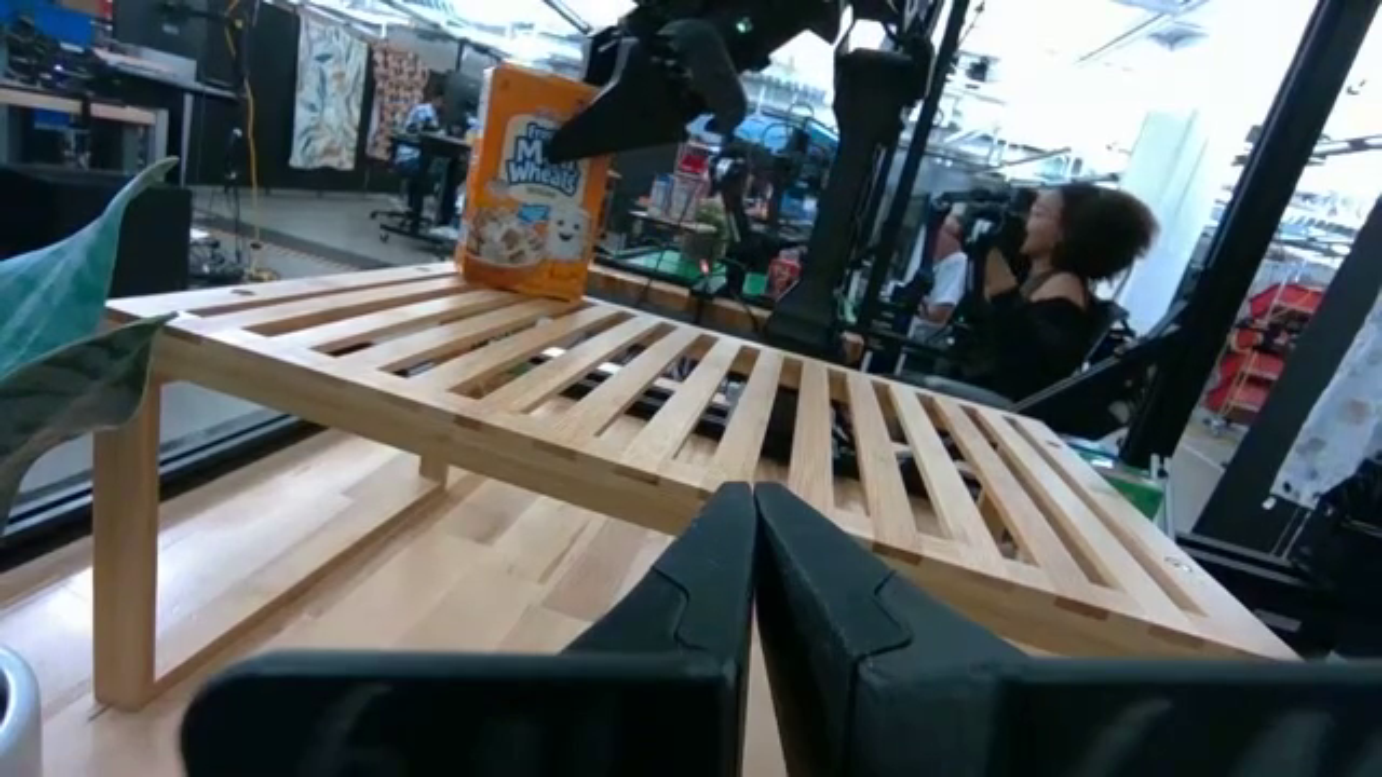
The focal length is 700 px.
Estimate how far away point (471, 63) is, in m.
4.621
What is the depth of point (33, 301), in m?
0.189
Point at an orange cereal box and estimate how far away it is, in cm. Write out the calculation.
Pixel: (530, 178)
Edges: (517, 290), (555, 75)
Size in the image = sqrt((555 - 517)^2 + (290 - 75)^2) = 218 px
Actual size: about 11.5 cm
Distance from the camera = focal length * actual size / size in the image = 700 * 11.5 / 218 = 36.9 cm
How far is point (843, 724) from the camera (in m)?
0.064
